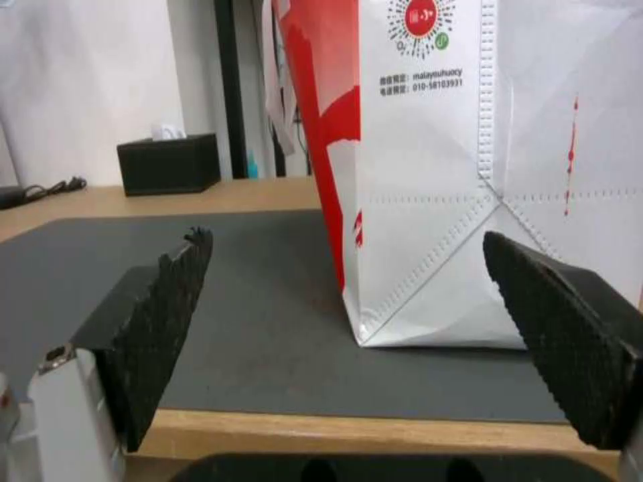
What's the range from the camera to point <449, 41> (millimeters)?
240 millimeters.

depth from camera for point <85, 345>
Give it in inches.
2.9 inches.

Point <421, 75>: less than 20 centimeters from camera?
Nope.

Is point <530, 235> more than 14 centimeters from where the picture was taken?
Yep.

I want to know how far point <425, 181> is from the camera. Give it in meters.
0.266 meters.

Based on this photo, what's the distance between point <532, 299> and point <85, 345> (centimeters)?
12.2 centimeters.

